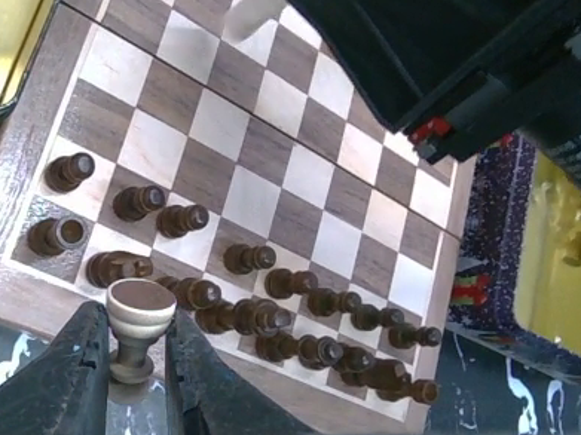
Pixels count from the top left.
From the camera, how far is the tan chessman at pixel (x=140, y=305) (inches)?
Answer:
5.1 in
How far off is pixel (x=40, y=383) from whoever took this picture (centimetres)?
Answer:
8.8 cm
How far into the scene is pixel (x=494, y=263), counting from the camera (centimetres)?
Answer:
42.9 cm
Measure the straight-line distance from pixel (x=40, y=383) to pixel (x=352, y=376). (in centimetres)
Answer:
28.4 cm
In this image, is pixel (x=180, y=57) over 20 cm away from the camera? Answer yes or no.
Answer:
Yes
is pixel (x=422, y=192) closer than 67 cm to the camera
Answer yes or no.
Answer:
Yes
